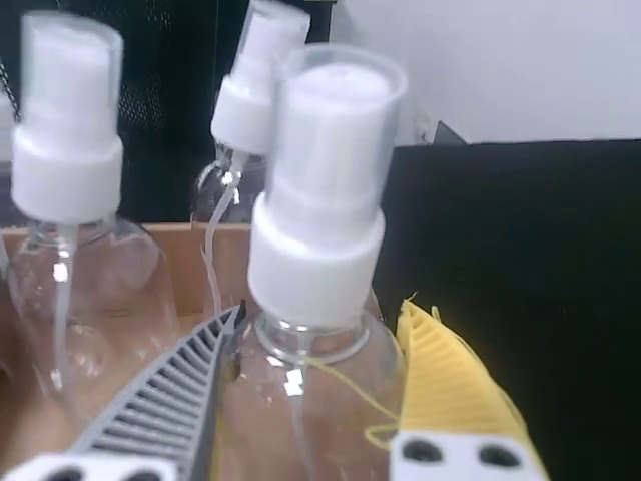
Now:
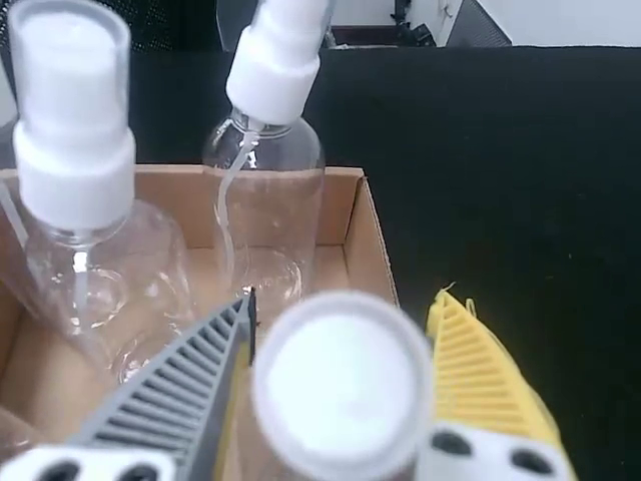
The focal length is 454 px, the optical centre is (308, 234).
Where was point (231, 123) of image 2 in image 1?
[216, 165]
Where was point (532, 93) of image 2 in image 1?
[506, 181]
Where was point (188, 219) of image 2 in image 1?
[177, 280]
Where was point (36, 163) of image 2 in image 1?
[34, 150]
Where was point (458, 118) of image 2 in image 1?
[439, 202]
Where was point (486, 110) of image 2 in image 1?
[464, 195]
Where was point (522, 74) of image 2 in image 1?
[496, 167]
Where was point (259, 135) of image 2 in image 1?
[243, 167]
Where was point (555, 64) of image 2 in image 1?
[526, 158]
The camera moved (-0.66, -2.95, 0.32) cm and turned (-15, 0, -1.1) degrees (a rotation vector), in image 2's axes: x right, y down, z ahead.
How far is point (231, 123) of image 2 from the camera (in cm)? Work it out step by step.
In image 1: (216, 165)
Lens distortion: small
Without the rotation = (216, 165) rotated by (15, 0, 1.1) degrees = (211, 33)
Parallax in y = 33 − 123 = -90 px
Pixels from centre = 33 − 234 = -201 px
Depth = (focal length × move down − pixels from centre × move ahead) ÷ parallax = (454 × (-2.95) − (-201) × 0.32) ÷ (-90) = (-1339.3 − (-64.32)) ÷ (-90) = -1274.98 ÷ (-90) = 14.2 cm
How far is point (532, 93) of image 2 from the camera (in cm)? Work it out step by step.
In image 1: (506, 181)
Lens distortion: small
Without the rotation = (506, 181) rotated by (15, 0, 1.1) degrees = (522, 58)
Parallax in y = 58 − 93 = -35 px
Pixels from centre = 58 − 234 = -176 px
Depth = (focal length × move down − pixels from centre × move ahead) ÷ parallax = (454 × (-2.95) − (-176) × 0.32) ÷ (-35) = (-1339.3 − (-56.32)) ÷ (-35) = -1282.98 ÷ (-35) = 36.7 cm
